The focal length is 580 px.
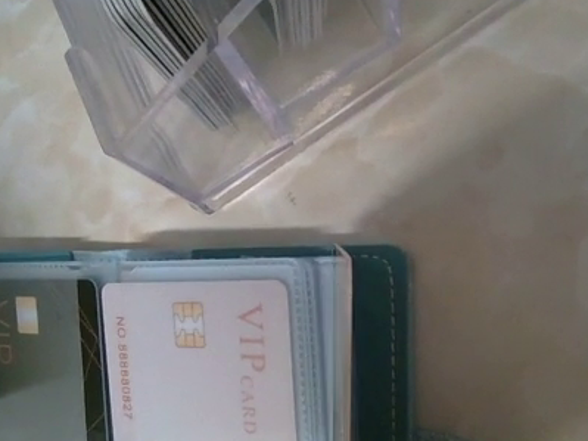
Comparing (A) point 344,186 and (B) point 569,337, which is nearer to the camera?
(B) point 569,337

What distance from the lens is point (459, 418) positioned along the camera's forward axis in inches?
4.81

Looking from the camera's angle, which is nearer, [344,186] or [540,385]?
[540,385]

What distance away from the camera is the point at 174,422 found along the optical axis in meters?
0.145

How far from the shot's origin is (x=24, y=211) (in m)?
0.191

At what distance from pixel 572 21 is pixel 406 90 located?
0.118 ft

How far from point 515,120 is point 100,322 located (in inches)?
4.63

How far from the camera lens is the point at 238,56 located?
0.101 metres

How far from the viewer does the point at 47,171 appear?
18.5 centimetres

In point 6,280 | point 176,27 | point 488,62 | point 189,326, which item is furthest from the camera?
point 6,280

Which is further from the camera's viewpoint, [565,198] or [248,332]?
[248,332]

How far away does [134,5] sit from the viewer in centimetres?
9.4

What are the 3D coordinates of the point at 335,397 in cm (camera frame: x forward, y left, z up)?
(12.4, -0.9, -3.9)

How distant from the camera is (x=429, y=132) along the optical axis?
0.126 metres

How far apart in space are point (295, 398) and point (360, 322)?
0.89 inches

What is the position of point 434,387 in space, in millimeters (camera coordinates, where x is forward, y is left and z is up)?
(125, -31, -37)

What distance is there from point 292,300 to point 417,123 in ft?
0.157

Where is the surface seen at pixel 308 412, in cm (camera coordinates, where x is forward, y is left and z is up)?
(12.7, -0.3, -4.3)

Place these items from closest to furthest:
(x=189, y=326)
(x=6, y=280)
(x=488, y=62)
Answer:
(x=488, y=62) → (x=189, y=326) → (x=6, y=280)

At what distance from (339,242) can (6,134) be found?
121 millimetres

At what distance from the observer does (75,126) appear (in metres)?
0.180

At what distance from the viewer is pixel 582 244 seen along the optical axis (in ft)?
0.362
